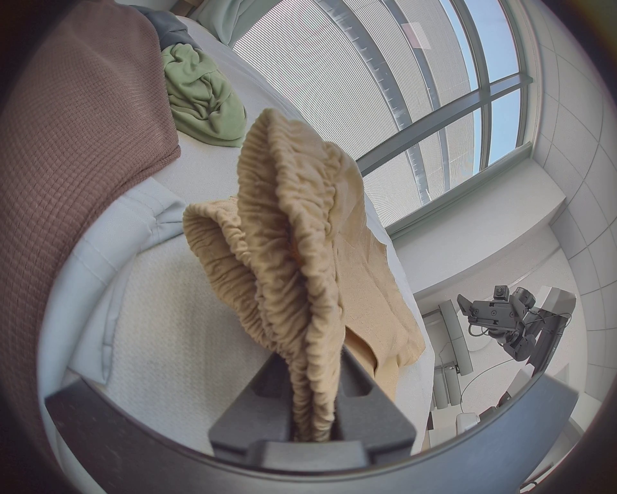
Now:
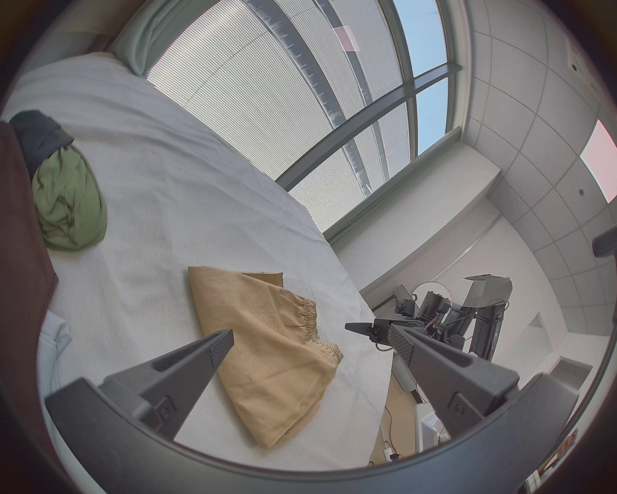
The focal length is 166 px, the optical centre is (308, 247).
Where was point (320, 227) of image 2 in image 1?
[375, 227]
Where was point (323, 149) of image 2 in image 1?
[390, 148]
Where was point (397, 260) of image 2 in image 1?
[449, 273]
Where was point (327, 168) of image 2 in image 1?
[391, 167]
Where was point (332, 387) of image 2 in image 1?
[410, 373]
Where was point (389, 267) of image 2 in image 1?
[440, 278]
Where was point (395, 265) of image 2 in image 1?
[446, 278]
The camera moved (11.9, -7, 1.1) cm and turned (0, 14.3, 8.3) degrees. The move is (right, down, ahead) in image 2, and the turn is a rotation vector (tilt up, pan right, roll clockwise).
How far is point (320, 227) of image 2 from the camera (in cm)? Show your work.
In image 1: (375, 227)
Lens distortion: small
Without the rotation = (375, 227) rotated by (0, -14.3, -8.3) degrees = (327, 222)
Parallax in x = 327 - 320 = 7 px, too small to triangulate
Depth by eye ≈ 211.2 cm
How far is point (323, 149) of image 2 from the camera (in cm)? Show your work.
In image 1: (390, 148)
Lens distortion: too large to triangulate
Depth by eye ≈ 131.4 cm
